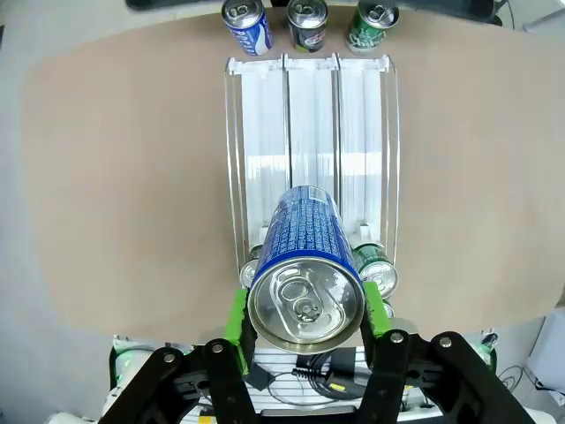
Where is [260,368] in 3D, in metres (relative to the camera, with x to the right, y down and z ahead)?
(-0.053, 0.389, 0.752)

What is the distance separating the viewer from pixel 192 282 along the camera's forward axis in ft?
1.798

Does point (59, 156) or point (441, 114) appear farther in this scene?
point (59, 156)

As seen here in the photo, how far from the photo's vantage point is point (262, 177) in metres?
0.489

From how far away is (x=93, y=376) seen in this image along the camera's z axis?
1.858m

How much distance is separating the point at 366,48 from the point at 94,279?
644 mm

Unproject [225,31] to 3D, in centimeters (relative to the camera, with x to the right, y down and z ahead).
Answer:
(-8.9, -29.2, 44.4)

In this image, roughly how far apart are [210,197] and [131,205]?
0.489 feet

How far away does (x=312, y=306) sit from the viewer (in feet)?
0.421

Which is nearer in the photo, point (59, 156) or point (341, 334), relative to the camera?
point (341, 334)

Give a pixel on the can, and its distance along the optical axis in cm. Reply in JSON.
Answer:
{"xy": [307, 265], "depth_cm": 12.7}

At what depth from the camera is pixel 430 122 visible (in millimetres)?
458

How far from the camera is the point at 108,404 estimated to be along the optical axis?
564mm

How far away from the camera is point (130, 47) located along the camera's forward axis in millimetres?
456

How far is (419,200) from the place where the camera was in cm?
48.9

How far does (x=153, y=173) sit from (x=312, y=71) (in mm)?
306

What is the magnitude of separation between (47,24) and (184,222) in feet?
5.861

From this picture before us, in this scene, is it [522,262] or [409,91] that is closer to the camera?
[409,91]
